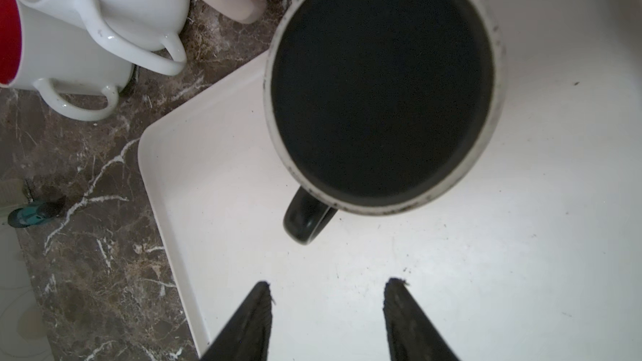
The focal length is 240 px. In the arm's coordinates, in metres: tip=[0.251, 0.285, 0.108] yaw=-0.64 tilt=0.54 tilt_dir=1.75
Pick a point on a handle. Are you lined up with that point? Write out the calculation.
Handle: at (307, 218)
Going straight down, the gripper lands at: (376, 212)
Gap right in the image ≈ -0.016 m
Gap up in the image ≈ 0.021 m (measured parallel to the ground, though from here the point appears below the landing spot)
Image right, in the arm's axes = (cos(yaw), sin(yaw)) = (cos(-0.64), sin(-0.64)) = (0.802, -0.597)
Image up, in the arm's axes = (-sin(yaw), cos(yaw)) = (0.597, 0.802)
Move = gap right × image right + gap up × image up = -0.016 × (0.802, -0.597) + 0.021 × (0.597, 0.802) = (0.000, 0.026) m
New position = tip + move = (0.251, 0.285) + (0.000, 0.026) = (0.251, 0.311) m
Distance to move = √(0.000² + 0.026²) = 0.026 m
Lined up (within 0.02 m)? 0.026 ≥ 0.02, so no
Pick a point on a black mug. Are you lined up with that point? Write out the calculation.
Black mug: at (382, 83)
Going straight down, the gripper lands at: (376, 212)
Gap right in the image ≈ 0.019 m
Gap up in the image ≈ 0.073 m
Image right, in the arm's axes = (cos(yaw), sin(yaw)) = (cos(-0.64), sin(-0.64)) = (0.802, -0.597)
Image up, in the arm's axes = (-sin(yaw), cos(yaw)) = (0.597, 0.802)
Move = gap right × image right + gap up × image up = 0.019 × (0.802, -0.597) + 0.073 × (0.597, 0.802) = (0.059, 0.047) m
New position = tip + move = (0.251, 0.285) + (0.059, 0.047) = (0.310, 0.332) m
Distance to move = √(0.059² + 0.047²) = 0.075 m
Lined up (within 0.02 m)? 0.075 ≥ 0.02, so no
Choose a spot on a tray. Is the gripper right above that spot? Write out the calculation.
Tray: at (545, 239)
Going straight down, the gripper lands at: (376, 212)
Gap right in the image ≈ 0.101 m
Gap up in the image ≈ -0.003 m
Image right, in the arm's axes = (cos(yaw), sin(yaw)) = (cos(-0.64), sin(-0.64)) = (0.802, -0.597)
Image up, in the arm's axes = (-sin(yaw), cos(yaw)) = (0.597, 0.802)
Move = gap right × image right + gap up × image up = 0.101 × (0.802, -0.597) + (-0.003) × (0.597, 0.802) = (0.079, -0.063) m
New position = tip + move = (0.251, 0.285) + (0.079, -0.063) = (0.330, 0.222) m
Distance to move = √(0.079² + (-0.063)²) = 0.101 m
Lined up (within 0.02 m)? 0.101 ≥ 0.02, so no
